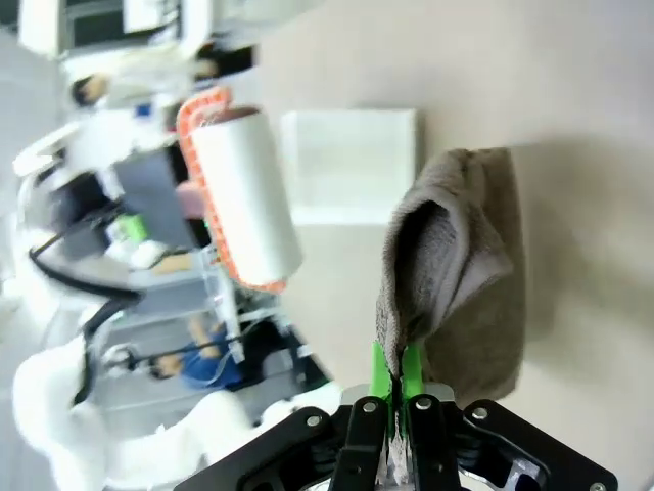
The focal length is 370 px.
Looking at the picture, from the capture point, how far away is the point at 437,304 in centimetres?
12.4

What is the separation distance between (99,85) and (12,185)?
1.851m

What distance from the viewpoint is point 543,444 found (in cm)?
7.2

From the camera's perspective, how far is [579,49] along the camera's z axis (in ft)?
0.498

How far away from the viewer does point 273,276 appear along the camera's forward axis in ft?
0.740

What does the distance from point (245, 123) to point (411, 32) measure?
0.626ft

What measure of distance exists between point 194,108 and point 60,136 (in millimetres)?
236

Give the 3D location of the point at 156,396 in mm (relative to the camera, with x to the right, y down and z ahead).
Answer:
(-1708, 1445, 3429)

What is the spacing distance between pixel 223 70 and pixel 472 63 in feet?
6.270

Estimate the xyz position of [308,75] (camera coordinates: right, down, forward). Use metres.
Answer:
(-0.018, -0.246, 0.465)

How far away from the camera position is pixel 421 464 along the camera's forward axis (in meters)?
0.073

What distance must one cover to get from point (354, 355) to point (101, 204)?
38.4cm

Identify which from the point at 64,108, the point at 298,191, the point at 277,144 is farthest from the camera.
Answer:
the point at 64,108

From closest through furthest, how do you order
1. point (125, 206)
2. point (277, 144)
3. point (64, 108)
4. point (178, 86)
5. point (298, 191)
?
1. point (125, 206)
2. point (298, 191)
3. point (277, 144)
4. point (178, 86)
5. point (64, 108)

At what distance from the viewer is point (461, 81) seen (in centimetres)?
24.4

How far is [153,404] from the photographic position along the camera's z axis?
335.2 centimetres

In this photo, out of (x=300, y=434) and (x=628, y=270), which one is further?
(x=628, y=270)

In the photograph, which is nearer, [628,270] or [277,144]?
[628,270]

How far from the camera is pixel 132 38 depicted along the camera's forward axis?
4258mm

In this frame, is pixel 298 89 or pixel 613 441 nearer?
pixel 613 441

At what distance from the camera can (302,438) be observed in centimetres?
8.9

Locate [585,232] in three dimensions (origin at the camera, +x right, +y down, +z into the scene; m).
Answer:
(0.157, -0.014, 0.183)

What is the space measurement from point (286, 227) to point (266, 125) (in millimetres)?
61
